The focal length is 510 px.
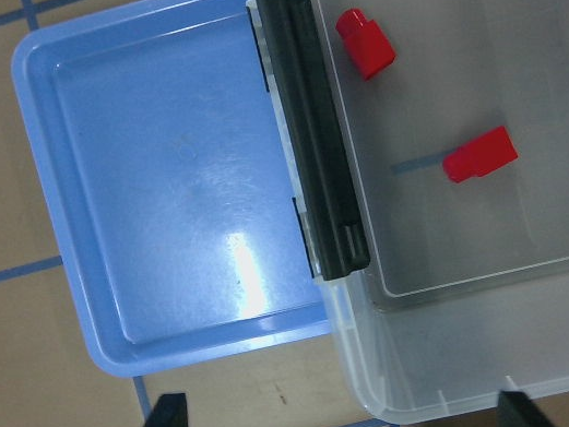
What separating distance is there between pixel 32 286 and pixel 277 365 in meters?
0.26

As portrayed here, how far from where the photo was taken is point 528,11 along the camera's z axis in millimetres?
445

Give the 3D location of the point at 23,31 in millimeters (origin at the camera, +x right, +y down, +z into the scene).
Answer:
(-251, -176, 496)

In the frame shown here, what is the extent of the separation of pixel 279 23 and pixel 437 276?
28.7 centimetres

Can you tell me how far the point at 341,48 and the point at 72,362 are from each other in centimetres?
40.7

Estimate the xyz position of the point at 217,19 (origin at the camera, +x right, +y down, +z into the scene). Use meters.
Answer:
(-0.061, -0.180, 0.471)

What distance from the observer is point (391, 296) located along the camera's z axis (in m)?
0.48

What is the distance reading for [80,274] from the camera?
1.589 feet

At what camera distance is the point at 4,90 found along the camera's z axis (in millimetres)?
502

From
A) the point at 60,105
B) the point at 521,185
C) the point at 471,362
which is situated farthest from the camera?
the point at 60,105

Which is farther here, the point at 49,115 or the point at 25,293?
the point at 25,293

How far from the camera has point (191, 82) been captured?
0.48m

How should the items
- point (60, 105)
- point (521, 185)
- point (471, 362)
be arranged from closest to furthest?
point (471, 362), point (521, 185), point (60, 105)

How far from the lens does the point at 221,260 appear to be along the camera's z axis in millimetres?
494

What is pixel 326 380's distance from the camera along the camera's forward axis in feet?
1.63

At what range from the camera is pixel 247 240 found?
0.49m

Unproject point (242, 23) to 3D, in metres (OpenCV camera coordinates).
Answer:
(-0.038, -0.176, 0.471)

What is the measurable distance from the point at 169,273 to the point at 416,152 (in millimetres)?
265

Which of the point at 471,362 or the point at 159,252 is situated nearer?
the point at 471,362

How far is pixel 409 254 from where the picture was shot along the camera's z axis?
0.48m

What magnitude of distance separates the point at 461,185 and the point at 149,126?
30.1cm

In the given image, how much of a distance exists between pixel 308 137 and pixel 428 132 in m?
0.20
